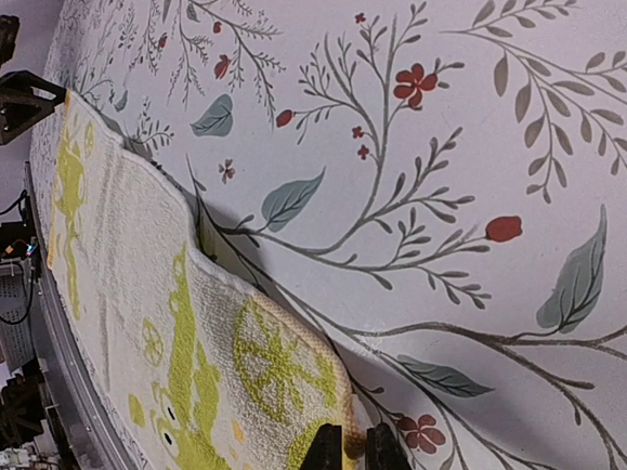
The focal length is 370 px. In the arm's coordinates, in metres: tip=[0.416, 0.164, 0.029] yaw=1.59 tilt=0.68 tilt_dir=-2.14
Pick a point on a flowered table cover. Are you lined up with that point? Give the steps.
Flowered table cover: pixel (446, 174)
Spot straight below the gripper: (391, 405)
Offset right in the image ≈ 0.018 m
Offset up in the image ≈ 0.071 m
Image right, in the arm's axes = (cos(yaw), sin(yaw)) = (cos(1.59), sin(1.59)) = (-0.019, 1.000)
Image up, in the arm's axes = (-sin(yaw), cos(yaw)) = (-1.000, -0.019)
Move = offset right · image right + offset up · image up = 0.018 · (-0.019, 1.000) + 0.071 · (-1.000, -0.019) = (-0.071, 0.017) m
Goal = tip + move = (0.416, 0.164) + (-0.071, 0.017) = (0.345, 0.181) m
Length of the move = √((-0.071)² + 0.017²) = 0.073 m
Lined up (within 0.02 m)? 0.073 ≥ 0.02, so no
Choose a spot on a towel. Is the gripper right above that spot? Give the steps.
Towel: pixel (222, 387)
Spot straight below the gripper: (391, 405)
Offset right in the image ≈ -0.087 m
Offset up in the image ≈ -0.016 m, after correcting for the viewing angle (in raw pixels, the point is above the landing spot)
Image right, in the arm's axes = (cos(yaw), sin(yaw)) = (cos(1.59), sin(1.59)) = (-0.019, 1.000)
Image up, in the arm's axes = (-sin(yaw), cos(yaw)) = (-1.000, -0.019)
Move = offset right · image right + offset up · image up = -0.087 · (-0.019, 1.000) + (-0.016) · (-1.000, -0.019) = (0.018, -0.087) m
Goal = tip + move = (0.416, 0.164) + (0.018, -0.087) = (0.434, 0.077) m
Length of the move = √(0.018² + (-0.087)²) = 0.089 m
Lined up (within 0.02 m)? 0.089 ≥ 0.02, so no
